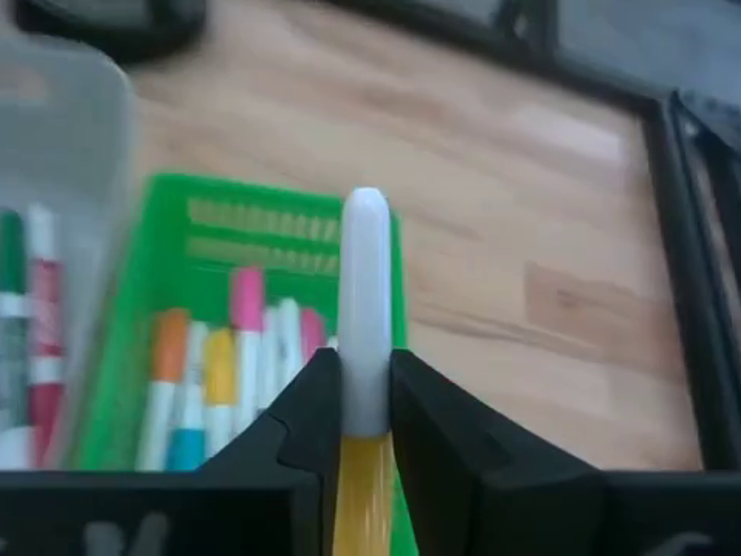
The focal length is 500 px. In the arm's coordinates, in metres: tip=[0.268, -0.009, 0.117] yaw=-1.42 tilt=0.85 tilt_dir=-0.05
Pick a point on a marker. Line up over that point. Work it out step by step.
Marker: at (365, 286)
Spot straight below the gripper: (364, 366)
Error right in the image ≈ -0.003 m
Error up in the image ≈ 0.015 m
Image right, in the arm's axes = (cos(yaw), sin(yaw)) = (cos(-1.42), sin(-1.42)) = (0.150, -0.989)
Image up, in the arm's axes = (-sin(yaw), cos(yaw)) = (0.989, 0.150)
Move = error right · image right + error up · image up = -0.003 · (0.150, -0.989) + 0.015 · (0.989, 0.150) = (0.014, 0.005) m
Goal = tip + move = (0.268, -0.009) + (0.014, 0.005) = (0.282, -0.004) m
Distance to move = √(0.014² + 0.005²) = 0.015 m
Lined up before moving (within 0.02 m)? 0.015 < 0.02, so yes
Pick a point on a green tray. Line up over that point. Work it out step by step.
Green tray: at (246, 232)
Spot straight below the gripper: (364, 366)
Error right in the image ≈ -0.022 m
Error up in the image ≈ 0.090 m
Image right, in the arm's axes = (cos(yaw), sin(yaw)) = (cos(-1.42), sin(-1.42)) = (0.150, -0.989)
Image up, in the arm's axes = (-sin(yaw), cos(yaw)) = (0.989, 0.150)
Move = error right · image right + error up · image up = -0.022 · (0.150, -0.989) + 0.090 · (0.989, 0.150) = (0.086, 0.035) m
Goal = tip + move = (0.268, -0.009) + (0.086, 0.035) = (0.354, 0.026) m
Distance to move = √(0.086² + 0.035²) = 0.093 m
Lined up before moving (within 0.02 m)? 0.093 ≥ 0.02, so no
